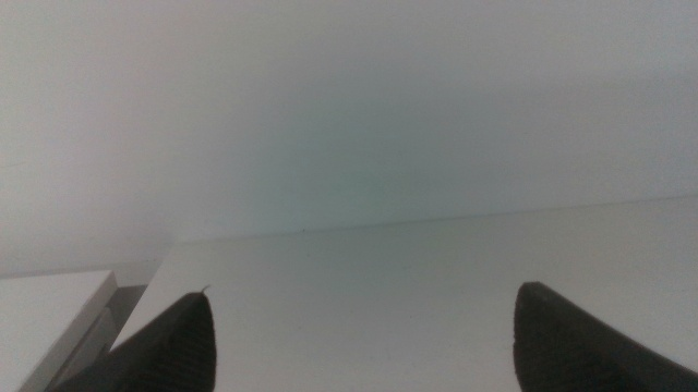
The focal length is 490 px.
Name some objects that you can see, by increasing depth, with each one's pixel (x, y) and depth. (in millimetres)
white cabinet: [430, 306], 480 mm
white cabinet: [44, 320], 509 mm

